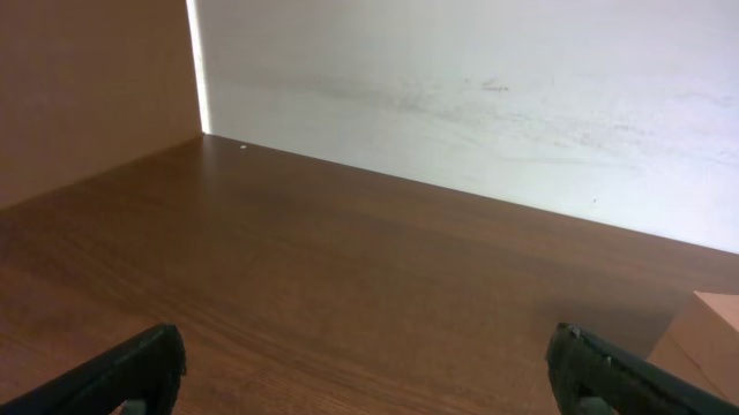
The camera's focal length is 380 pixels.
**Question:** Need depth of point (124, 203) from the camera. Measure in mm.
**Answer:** The camera is 485 millimeters from point (124, 203).

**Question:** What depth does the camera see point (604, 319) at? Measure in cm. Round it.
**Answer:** The camera is 38 centimeters from point (604, 319).

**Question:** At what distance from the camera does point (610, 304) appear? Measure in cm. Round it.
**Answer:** I'd estimate 40 centimeters.

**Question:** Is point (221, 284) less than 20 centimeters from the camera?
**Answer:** No.

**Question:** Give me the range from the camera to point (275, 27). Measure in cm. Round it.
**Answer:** Maybe 62 centimeters.

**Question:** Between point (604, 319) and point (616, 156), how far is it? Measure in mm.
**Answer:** Straight line: 267 millimeters.

